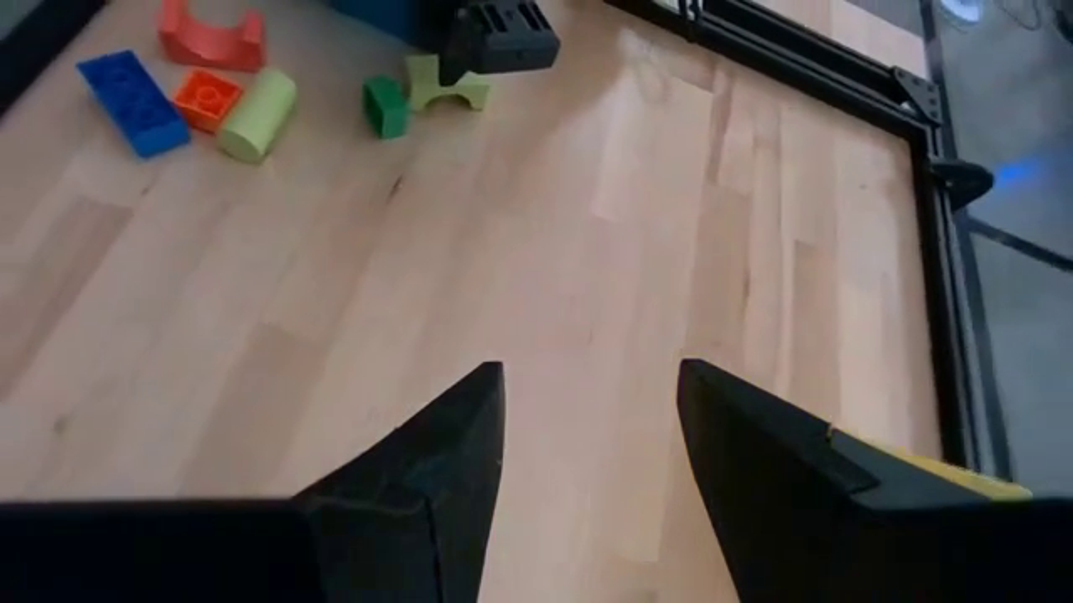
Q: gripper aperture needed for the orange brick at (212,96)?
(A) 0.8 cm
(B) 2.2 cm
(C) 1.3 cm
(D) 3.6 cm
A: D
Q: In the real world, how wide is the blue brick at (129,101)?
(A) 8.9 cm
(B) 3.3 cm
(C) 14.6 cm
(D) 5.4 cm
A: B
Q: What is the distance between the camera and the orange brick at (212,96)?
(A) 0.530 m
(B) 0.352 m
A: B
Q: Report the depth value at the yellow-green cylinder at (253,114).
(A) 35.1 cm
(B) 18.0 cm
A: A
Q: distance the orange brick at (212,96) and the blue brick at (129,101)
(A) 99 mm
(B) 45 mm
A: B
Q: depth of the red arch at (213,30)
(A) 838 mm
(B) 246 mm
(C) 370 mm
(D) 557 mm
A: C
